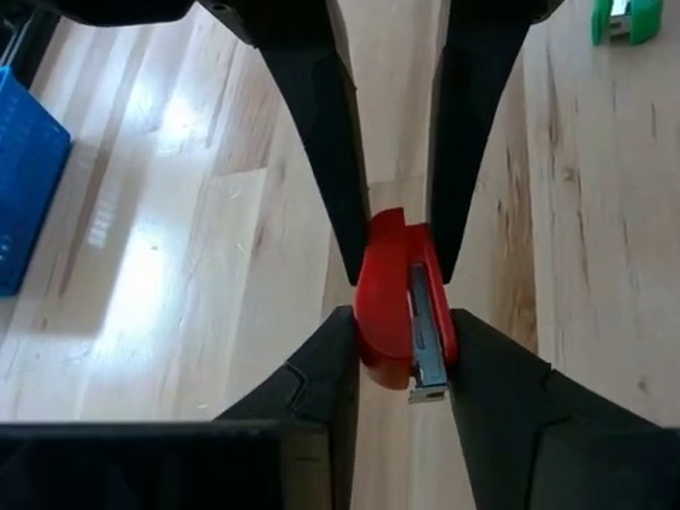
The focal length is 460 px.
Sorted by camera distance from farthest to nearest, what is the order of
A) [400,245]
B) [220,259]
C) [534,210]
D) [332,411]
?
1. [220,259]
2. [534,210]
3. [400,245]
4. [332,411]

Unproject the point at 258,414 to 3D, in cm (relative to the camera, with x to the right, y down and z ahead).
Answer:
(-1.1, 2.1, 6.1)

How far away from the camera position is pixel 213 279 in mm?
235

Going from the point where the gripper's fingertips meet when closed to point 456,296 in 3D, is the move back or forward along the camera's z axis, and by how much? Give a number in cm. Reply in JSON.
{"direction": "forward", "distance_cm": 6.8}

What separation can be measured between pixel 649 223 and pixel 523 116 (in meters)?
0.07

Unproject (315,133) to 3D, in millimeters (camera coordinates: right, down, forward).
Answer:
(-5, -26, 101)

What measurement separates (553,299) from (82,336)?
0.24 m

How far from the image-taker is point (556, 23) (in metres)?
0.20

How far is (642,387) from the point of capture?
139 mm

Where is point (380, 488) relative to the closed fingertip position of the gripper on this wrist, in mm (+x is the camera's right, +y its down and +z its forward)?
(-1, 63, 53)

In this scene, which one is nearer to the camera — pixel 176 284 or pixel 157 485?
pixel 157 485

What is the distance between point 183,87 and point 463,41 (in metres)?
0.27

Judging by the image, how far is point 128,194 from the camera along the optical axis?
0.29m

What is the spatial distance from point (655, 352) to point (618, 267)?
0.100ft

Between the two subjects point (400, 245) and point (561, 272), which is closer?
point (400, 245)

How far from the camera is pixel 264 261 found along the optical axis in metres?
0.23

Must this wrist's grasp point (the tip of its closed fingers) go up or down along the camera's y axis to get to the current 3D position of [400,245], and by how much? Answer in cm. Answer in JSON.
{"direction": "up", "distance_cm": 2.2}

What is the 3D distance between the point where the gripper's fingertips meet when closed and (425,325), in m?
0.02

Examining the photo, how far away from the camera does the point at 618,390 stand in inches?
5.57

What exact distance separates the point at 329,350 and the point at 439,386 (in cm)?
2.4

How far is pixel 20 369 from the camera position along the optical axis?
0.28 metres

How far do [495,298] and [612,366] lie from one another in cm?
4.5

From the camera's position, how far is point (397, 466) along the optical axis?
16.2 cm

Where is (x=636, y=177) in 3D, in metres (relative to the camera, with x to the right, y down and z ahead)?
(0.110, -0.029, 0.164)

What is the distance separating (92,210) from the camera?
305 millimetres

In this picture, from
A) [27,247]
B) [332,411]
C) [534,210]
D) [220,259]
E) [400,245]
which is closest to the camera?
[332,411]

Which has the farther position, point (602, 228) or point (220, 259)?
point (220, 259)
